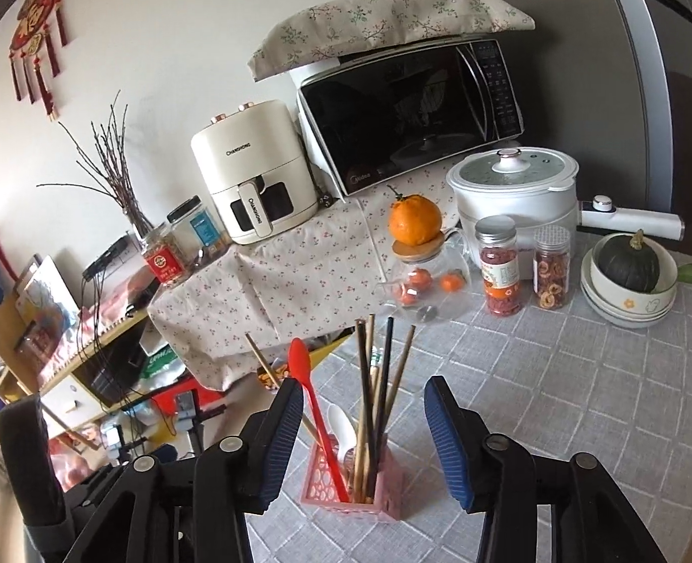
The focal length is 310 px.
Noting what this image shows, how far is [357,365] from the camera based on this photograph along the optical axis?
0.475 metres

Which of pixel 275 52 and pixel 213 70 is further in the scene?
pixel 213 70

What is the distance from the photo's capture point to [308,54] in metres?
0.412

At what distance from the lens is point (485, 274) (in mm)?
407

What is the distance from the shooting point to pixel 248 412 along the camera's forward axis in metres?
0.825

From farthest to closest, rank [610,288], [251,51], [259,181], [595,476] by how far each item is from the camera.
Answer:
[251,51], [259,181], [610,288], [595,476]

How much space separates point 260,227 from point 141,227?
47.5 centimetres

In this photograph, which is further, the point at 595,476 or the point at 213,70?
the point at 213,70

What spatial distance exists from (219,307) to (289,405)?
0.664 meters

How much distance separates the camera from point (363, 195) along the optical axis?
65.3 cm

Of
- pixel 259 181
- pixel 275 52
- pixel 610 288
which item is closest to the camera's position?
pixel 610 288

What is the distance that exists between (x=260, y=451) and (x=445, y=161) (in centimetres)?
69.6

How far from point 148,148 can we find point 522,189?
3.147 feet

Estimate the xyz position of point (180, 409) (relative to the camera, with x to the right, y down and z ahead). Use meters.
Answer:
(-0.506, 0.373, 0.779)

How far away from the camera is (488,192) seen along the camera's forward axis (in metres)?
0.398

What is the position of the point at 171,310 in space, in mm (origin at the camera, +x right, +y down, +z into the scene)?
(-436, 64, 679)

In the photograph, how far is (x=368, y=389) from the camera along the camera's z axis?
0.757 feet

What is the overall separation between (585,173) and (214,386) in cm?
113.9

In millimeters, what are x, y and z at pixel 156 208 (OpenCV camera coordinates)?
(-597, -239, 826)

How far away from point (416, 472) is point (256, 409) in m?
0.645

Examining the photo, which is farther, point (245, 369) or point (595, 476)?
point (245, 369)

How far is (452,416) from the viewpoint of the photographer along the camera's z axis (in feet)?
0.287

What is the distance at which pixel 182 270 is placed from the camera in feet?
2.203
